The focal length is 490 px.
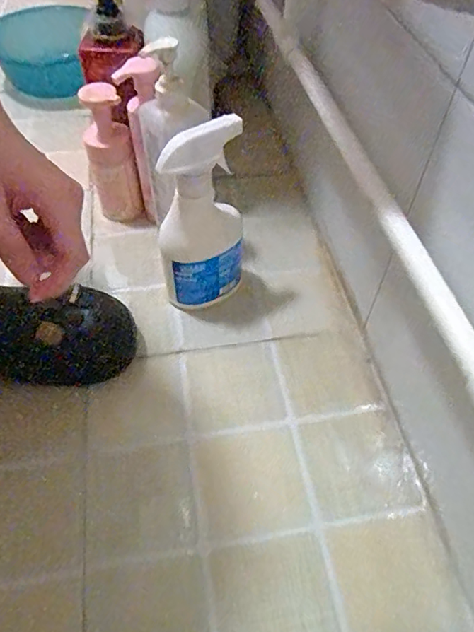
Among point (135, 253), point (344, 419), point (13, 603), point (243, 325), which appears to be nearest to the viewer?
point (13, 603)

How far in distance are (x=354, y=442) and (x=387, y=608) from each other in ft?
0.457

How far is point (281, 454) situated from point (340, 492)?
0.063 meters

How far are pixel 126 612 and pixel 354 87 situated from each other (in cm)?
54.3

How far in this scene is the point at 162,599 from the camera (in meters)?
0.395

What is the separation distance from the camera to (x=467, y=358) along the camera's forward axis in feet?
1.012

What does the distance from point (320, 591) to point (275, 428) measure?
146 millimetres

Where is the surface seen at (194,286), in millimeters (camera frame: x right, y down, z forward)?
(-47, -32, 538)

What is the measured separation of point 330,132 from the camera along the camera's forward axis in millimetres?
474

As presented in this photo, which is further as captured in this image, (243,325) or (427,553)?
(243,325)

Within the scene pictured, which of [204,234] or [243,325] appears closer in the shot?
[204,234]

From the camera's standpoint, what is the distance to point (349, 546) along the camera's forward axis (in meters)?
0.415

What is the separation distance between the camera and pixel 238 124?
445 mm

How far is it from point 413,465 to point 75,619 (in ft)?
1.042

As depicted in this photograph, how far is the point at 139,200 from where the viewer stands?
2.111 ft

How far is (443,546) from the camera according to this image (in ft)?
1.348

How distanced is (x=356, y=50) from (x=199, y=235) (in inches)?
9.74

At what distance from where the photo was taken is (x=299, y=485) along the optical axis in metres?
0.448

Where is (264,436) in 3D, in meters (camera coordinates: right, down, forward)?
(0.028, 0.119, 0.480)

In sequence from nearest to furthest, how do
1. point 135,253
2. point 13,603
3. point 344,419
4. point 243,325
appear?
point 13,603, point 344,419, point 243,325, point 135,253

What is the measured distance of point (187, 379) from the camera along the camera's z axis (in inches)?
20.38

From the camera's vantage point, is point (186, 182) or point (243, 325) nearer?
point (186, 182)

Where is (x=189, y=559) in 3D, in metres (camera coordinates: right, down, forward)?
(-0.041, 0.207, 0.414)
